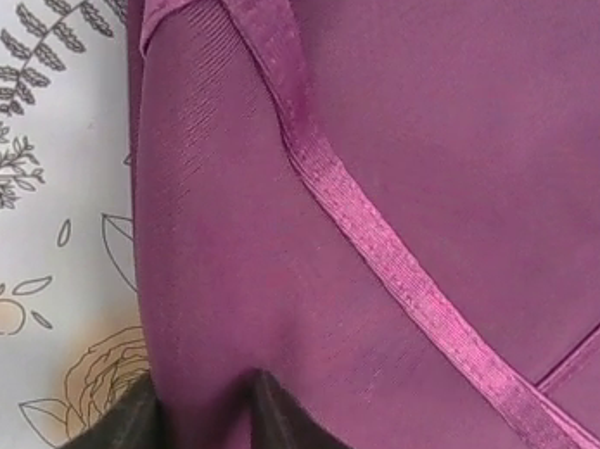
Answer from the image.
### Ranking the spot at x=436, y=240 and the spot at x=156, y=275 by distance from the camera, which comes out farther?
the spot at x=436, y=240

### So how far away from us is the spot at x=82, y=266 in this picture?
133 mm

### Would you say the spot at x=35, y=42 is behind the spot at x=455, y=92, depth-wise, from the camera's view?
no

